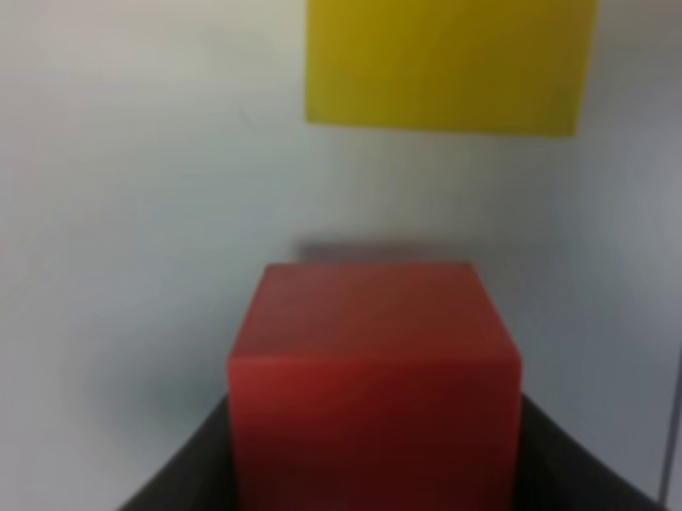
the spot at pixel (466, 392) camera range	4 inches
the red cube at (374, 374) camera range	4 inches
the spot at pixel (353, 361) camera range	4 inches
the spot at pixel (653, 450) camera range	6 inches
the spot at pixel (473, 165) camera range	5 inches
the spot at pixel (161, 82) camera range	5 inches
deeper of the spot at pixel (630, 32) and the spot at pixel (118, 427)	the spot at pixel (118, 427)
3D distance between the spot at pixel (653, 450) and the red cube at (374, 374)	4 inches
